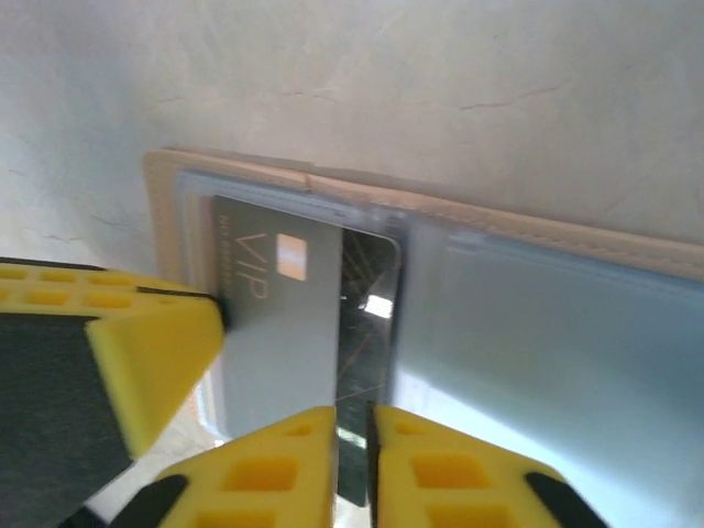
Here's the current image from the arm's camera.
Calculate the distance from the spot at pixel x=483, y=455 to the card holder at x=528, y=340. 1.2 inches.
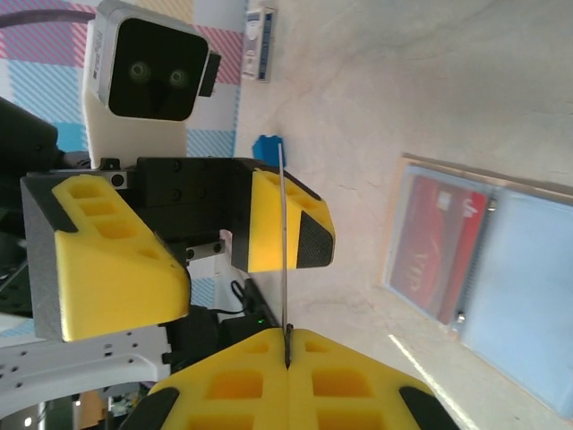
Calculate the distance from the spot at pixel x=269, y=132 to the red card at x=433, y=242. 12.4 inches.
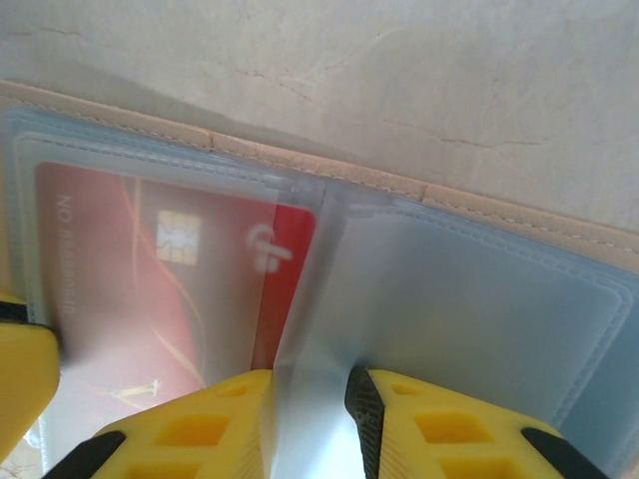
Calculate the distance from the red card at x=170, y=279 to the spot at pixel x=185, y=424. 1.2 inches.
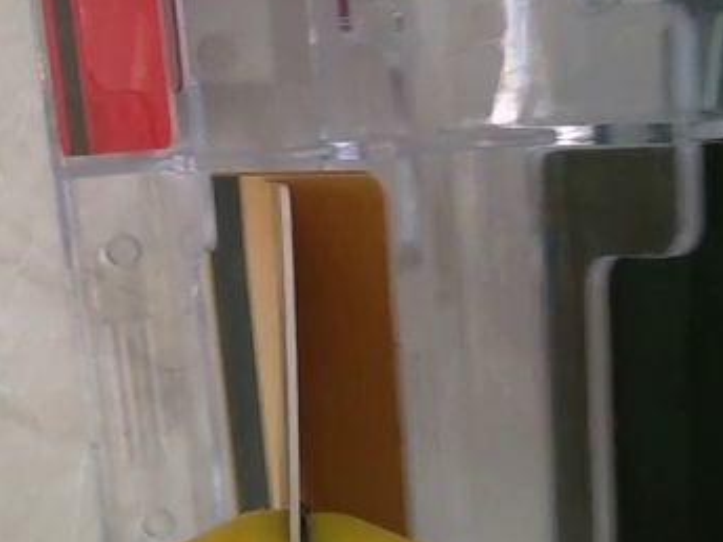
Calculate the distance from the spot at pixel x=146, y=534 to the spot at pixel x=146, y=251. 2.5 inches.
